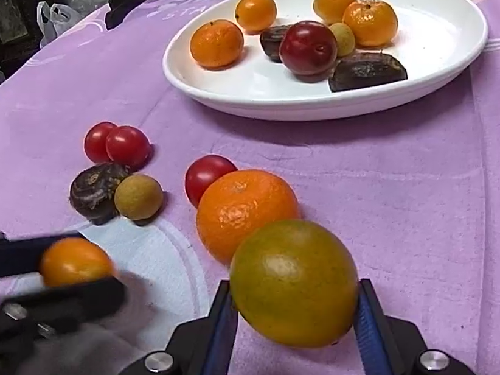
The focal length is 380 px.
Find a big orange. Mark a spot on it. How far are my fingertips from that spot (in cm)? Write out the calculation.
Where the fingertips would meet: pixel (301, 299), depth ≈ 12.9 cm
Big orange: pixel (243, 201), depth ≈ 14.8 cm
Forward = object depth - fingertip depth = 14.8 - 12.9 = 1.9 cm
Right of the fingertips ≈ -2.3 cm
Down from the fingertips ≈ -3.5 cm
Distance = sqrt(forward^2 + right^2 + down^2) = sqrt(1.9^2 + (-2.3)^2 + (-3.5)^2) = 4.6 cm
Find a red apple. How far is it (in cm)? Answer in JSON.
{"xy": [308, 50], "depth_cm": 23.2}
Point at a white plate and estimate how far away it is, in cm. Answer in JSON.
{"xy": [443, 30], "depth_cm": 26.3}
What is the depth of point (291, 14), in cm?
34.4
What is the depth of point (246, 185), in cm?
15.2
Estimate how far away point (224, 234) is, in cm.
14.6
